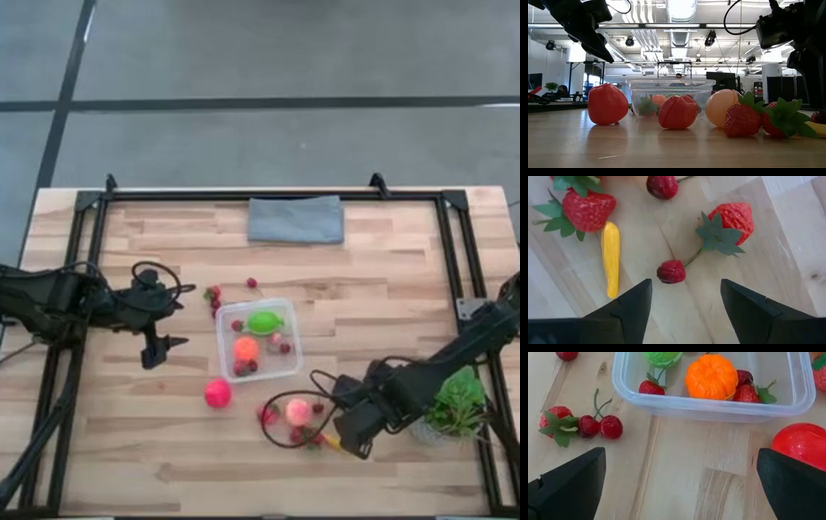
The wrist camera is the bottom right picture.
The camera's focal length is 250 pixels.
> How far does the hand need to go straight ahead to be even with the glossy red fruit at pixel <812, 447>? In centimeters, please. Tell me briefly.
About 8.6 centimetres along the axis.
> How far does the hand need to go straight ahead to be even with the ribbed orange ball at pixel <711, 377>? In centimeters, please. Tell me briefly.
About 13.9 centimetres along the axis.
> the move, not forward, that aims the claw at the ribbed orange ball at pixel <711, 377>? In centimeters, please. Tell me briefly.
I'd say 3.8 centimetres to the right and 0.8 centimetres up.
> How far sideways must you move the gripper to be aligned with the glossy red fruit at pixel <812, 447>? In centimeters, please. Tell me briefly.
Approximately 11.5 centimetres to the right.
